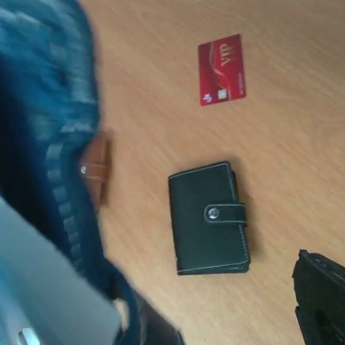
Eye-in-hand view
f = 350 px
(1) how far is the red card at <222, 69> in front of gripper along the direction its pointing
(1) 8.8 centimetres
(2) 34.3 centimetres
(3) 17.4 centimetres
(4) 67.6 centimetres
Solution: (2)
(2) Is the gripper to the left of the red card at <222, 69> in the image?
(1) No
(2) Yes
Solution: (2)
